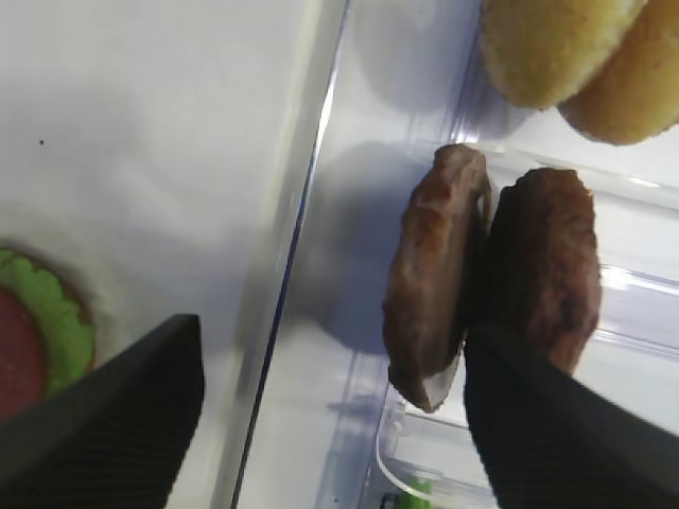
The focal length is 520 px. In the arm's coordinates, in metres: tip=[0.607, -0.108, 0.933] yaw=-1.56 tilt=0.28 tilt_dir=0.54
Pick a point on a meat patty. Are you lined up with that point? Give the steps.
Meat patty: at (441, 223)
Spot straight below the gripper: (375, 259)
Gap right in the picture ~ 0.025 m
Gap up in the picture ~ 0.026 m
Picture right, in the arm's axes = (cos(yaw), sin(yaw)) = (cos(-1.56), sin(-1.56)) = (0.011, -1.000)
Picture up, in the arm's axes = (-sin(yaw), cos(yaw)) = (1.000, 0.011)
Move = gap right * picture right + gap up * picture up = 0.025 * (0.011, -1.000) + 0.026 * (1.000, 0.011) = (0.026, -0.025) m
New position = tip + move = (0.607, -0.108) + (0.026, -0.025) = (0.633, -0.133) m
Length of the move = sqrt(0.026**2 + (-0.025)**2) = 0.036 m
Lined up (within 0.02 m)? 0.036 >= 0.02, so no
